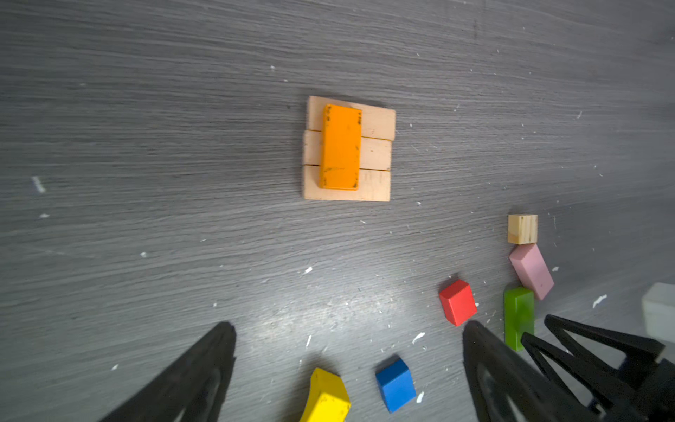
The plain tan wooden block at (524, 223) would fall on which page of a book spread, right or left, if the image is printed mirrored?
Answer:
Left
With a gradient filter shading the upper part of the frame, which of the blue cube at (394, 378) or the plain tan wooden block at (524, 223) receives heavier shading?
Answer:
The plain tan wooden block
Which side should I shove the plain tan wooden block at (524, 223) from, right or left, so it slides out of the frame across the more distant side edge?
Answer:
Right
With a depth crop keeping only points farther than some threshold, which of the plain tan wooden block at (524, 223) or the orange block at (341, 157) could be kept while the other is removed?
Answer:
The plain tan wooden block
